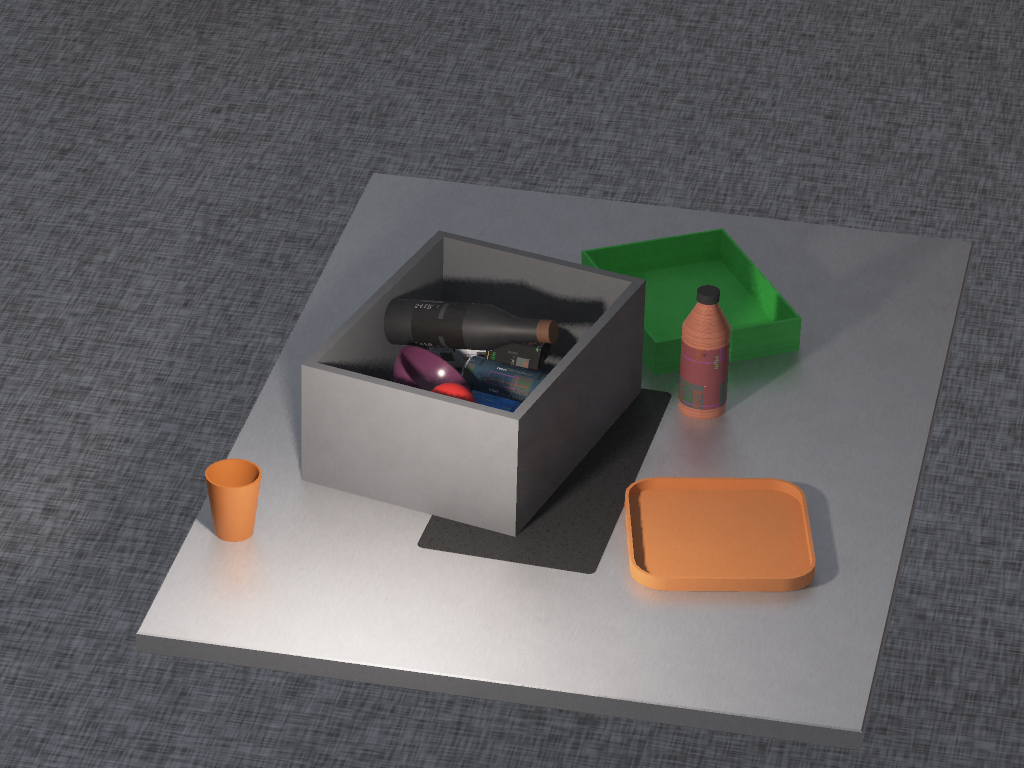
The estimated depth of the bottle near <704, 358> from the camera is 5.3 m.
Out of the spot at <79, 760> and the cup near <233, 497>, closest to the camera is the cup near <233, 497>.
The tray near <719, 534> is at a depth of 5.1 m.
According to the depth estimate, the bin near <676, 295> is 5.6 m from the camera.
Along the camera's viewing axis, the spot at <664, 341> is 5.4 m out.
